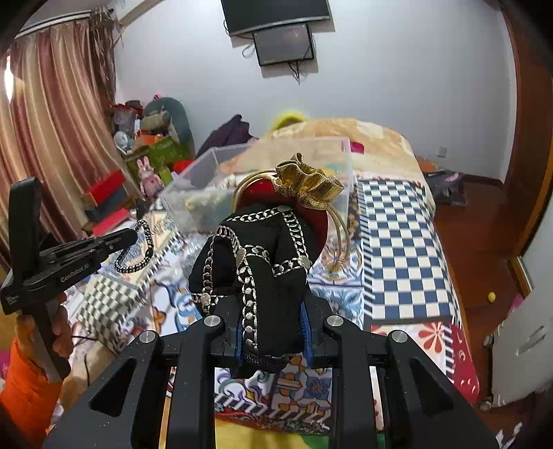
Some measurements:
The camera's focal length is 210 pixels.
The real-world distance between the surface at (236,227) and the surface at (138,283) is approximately 9.5 in.
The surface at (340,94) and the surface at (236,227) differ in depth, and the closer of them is the surface at (236,227).
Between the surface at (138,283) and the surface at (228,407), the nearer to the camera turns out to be the surface at (228,407).
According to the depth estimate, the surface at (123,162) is 58.8 in from the camera.
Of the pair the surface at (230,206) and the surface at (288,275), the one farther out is the surface at (230,206).
